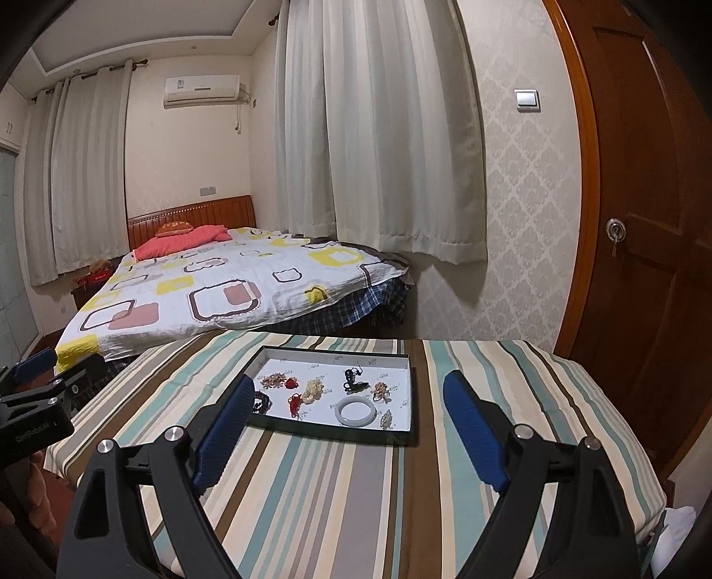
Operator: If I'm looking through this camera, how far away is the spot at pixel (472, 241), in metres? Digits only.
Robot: 0.878
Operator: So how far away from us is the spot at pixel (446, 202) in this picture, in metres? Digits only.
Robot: 0.860
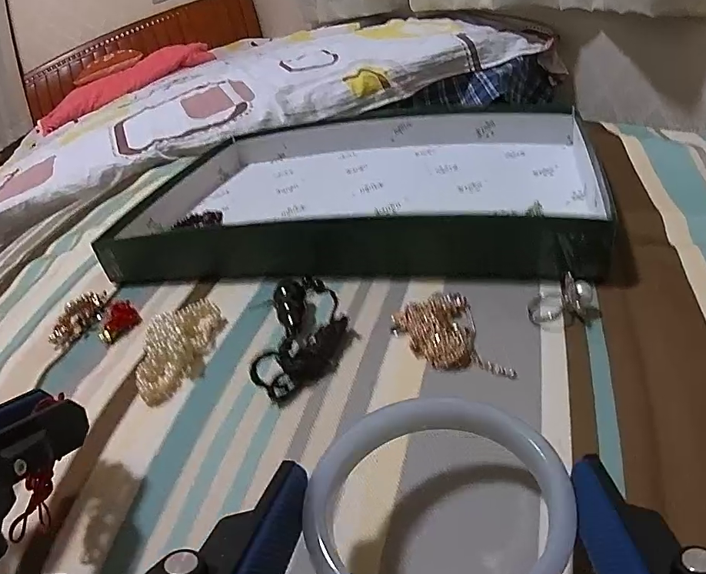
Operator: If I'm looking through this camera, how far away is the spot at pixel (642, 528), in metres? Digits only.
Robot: 0.067
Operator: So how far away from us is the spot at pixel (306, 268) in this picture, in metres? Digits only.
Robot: 0.257
